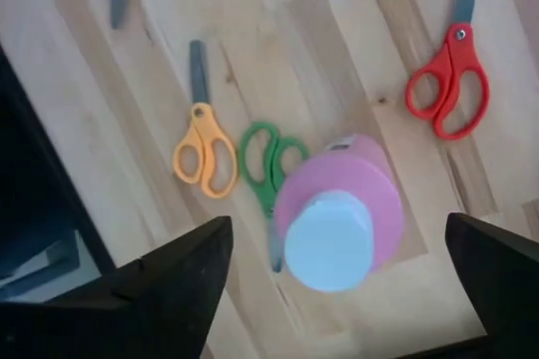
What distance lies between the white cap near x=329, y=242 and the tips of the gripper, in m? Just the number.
0.011
